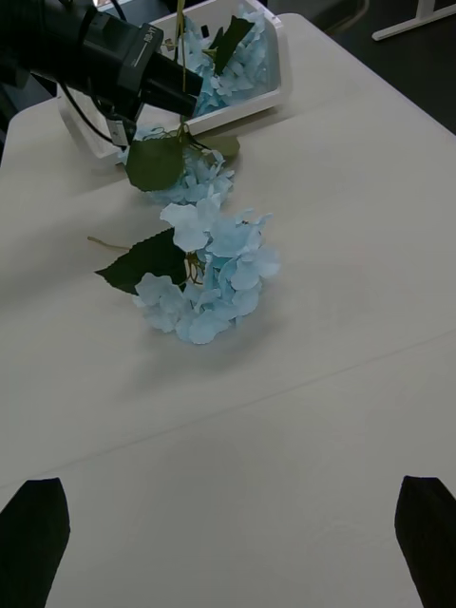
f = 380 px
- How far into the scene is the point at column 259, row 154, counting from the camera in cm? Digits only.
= 58.6
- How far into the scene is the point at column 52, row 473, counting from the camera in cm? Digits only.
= 36.4
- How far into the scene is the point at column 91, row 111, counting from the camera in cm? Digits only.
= 72.1
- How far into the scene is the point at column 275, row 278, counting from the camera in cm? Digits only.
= 44.0
